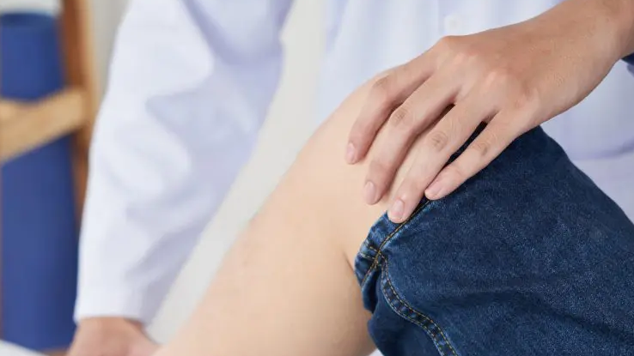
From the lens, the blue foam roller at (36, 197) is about 2.389 meters away.
